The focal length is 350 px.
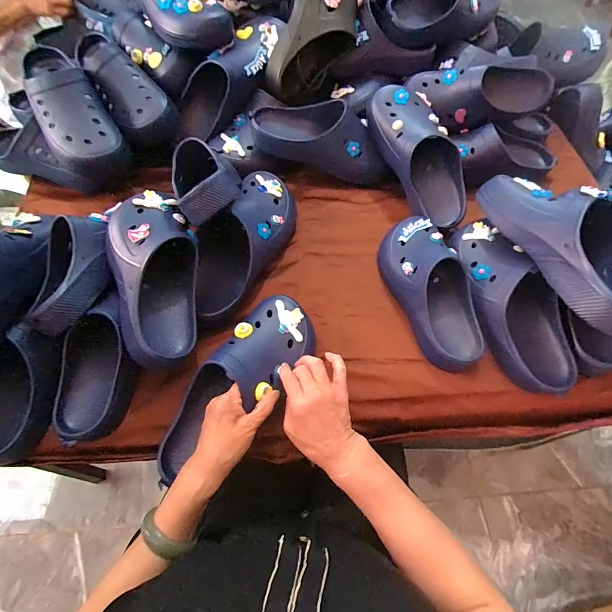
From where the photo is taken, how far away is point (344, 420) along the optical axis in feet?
1.336

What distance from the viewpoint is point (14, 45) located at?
1.097 m

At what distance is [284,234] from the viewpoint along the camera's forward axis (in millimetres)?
600

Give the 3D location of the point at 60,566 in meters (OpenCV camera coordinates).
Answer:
(-0.638, 0.675, 0.902)

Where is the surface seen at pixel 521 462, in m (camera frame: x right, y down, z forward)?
(0.642, 0.467, 1.035)

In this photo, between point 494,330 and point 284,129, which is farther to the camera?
point 284,129

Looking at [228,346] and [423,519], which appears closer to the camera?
[423,519]

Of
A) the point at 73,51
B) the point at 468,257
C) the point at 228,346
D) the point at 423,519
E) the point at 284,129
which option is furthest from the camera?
the point at 73,51

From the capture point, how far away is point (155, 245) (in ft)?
1.455

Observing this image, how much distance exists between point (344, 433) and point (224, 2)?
848mm

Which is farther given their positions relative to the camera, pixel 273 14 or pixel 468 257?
pixel 273 14

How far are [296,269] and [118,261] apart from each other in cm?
26.7

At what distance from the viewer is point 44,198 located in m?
0.710

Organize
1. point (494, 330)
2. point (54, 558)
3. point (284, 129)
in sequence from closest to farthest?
1. point (494, 330)
2. point (284, 129)
3. point (54, 558)

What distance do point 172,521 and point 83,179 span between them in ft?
2.115

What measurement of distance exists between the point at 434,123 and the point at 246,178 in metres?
0.347

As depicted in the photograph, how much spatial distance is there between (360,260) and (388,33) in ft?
1.500

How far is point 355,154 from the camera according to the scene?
0.648 metres

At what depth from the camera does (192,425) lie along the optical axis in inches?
17.75

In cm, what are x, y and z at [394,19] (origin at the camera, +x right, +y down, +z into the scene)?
(16.8, -54.4, 66.0)

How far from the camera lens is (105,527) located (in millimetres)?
987

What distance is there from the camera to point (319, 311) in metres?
0.550

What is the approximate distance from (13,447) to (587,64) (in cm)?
128.8
